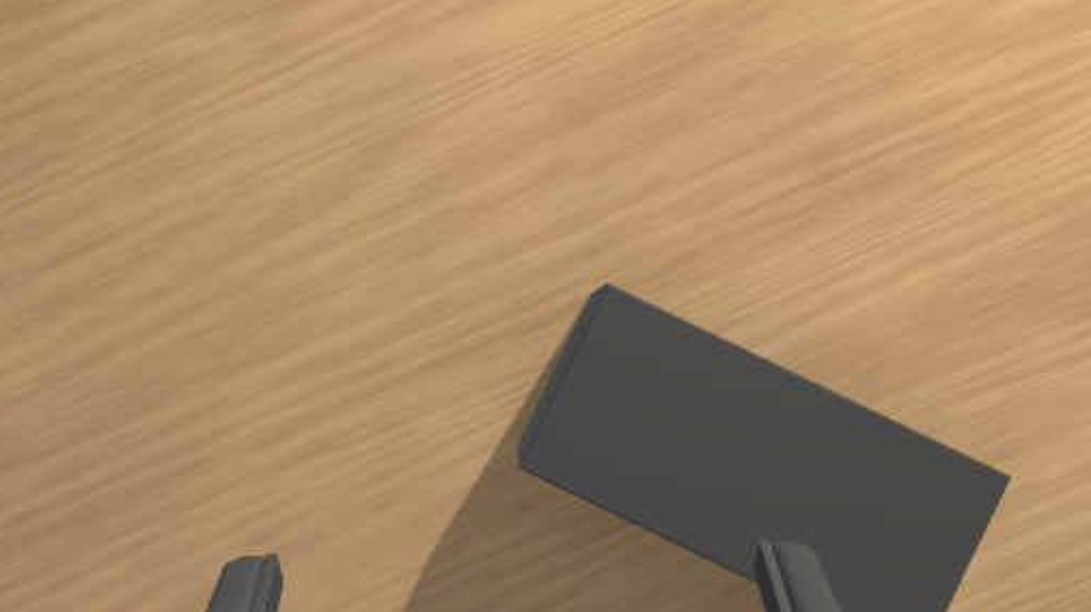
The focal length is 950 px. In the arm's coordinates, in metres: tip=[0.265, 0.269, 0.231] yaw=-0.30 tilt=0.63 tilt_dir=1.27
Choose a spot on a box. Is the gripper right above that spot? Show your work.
Box: at (760, 466)
Going straight down, the gripper lands at: (516, 421)
Offset right in the image ≈ 0.071 m
Offset up in the image ≈ -0.009 m
Image right, in the arm's axes = (cos(yaw), sin(yaw)) = (cos(-0.30), sin(-0.30)) = (0.955, -0.296)
Image up, in the arm's axes = (-sin(yaw), cos(yaw)) = (0.296, 0.955)
Move = offset right * image right + offset up * image up = 0.071 * (0.955, -0.296) + (-0.009) * (0.296, 0.955) = (0.065, -0.030) m
Target = tip + move = (0.265, 0.269) + (0.065, -0.030) = (0.330, 0.239) m
Length of the move = sqrt(0.065^2 + (-0.030)^2) = 0.072 m
Lined up (within 0.02 m)? 0.072 >= 0.02, so no
